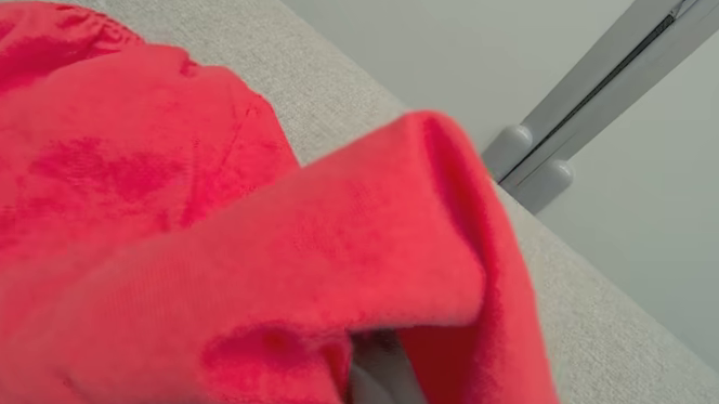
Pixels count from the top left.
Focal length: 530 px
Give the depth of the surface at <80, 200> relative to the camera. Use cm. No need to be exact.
~17 centimeters
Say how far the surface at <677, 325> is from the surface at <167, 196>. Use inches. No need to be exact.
~28 inches
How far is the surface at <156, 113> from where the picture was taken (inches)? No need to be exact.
~7 inches
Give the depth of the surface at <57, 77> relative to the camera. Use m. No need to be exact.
~0.19 meters
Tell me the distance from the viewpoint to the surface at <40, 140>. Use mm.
~177 millimeters
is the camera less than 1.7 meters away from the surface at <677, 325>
yes
